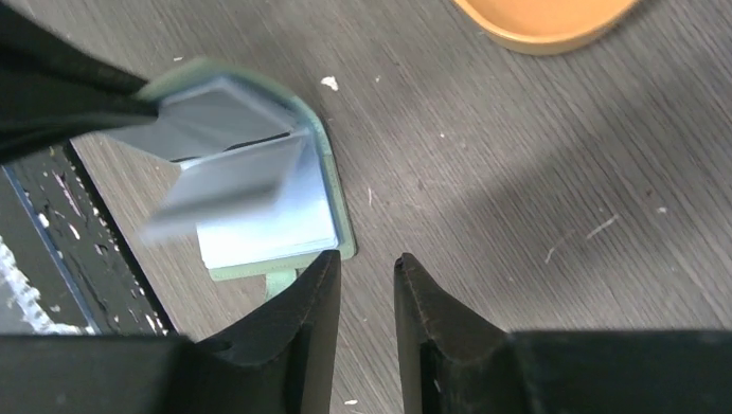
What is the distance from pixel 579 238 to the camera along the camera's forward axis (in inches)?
8.25

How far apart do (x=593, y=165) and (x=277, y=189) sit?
145mm

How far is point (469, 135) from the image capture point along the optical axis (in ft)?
0.73

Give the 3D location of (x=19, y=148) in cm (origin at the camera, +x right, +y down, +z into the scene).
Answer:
(-13.5, -2.3, 17.9)

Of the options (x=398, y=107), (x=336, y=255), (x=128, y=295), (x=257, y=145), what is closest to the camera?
(x=336, y=255)

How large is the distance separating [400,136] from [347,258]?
74 mm

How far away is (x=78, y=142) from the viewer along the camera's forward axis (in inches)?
12.86

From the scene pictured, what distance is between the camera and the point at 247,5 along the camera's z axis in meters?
0.26

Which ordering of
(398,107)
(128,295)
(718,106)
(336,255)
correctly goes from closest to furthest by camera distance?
1. (336,255)
2. (718,106)
3. (398,107)
4. (128,295)

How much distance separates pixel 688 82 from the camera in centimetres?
18.5

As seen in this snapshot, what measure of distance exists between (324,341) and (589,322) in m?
0.16

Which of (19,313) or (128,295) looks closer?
(128,295)

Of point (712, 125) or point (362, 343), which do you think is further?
point (362, 343)

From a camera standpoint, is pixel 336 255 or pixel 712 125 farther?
pixel 712 125

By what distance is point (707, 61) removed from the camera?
0.18 m

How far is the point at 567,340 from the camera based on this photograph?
34 millimetres

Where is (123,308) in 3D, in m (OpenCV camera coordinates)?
(-0.176, 0.074, 0.333)

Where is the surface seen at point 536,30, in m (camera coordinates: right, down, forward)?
(0.075, -0.078, 0.200)

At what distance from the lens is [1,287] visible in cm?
38.1

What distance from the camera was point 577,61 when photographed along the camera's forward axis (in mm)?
200

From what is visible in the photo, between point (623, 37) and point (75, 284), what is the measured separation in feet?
1.28

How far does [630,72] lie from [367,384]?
0.686 feet

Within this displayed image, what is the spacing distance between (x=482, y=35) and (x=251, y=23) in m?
0.13
